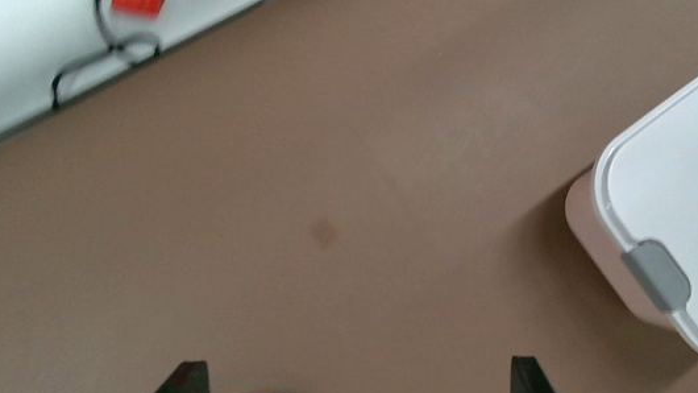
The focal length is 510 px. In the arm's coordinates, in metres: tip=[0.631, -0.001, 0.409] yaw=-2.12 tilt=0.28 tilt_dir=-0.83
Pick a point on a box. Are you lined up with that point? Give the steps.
Box: at (690, 211)
Spot straight below the gripper: (358, 298)
Offset right in the picture ≈ 0.308 m
Offset up in the picture ≈ 0.079 m
Picture right, in the arm's axes = (cos(yaw), sin(yaw)) = (cos(-2.12), sin(-2.12)) = (-0.522, -0.853)
Picture up, in the arm's axes = (-sin(yaw), cos(yaw)) = (0.853, -0.522)
Move = offset right × picture right + offset up × picture up = 0.308 × (-0.522, -0.853) + 0.079 × (0.853, -0.522) = (-0.093, -0.304) m
New position = tip + move = (0.631, -0.001) + (-0.093, -0.304) = (0.538, -0.305) m
Length of the move = √((-0.093)² + (-0.304)²) = 0.318 m
Lined up (within 0.02 m)? 0.318 ≥ 0.02, so no
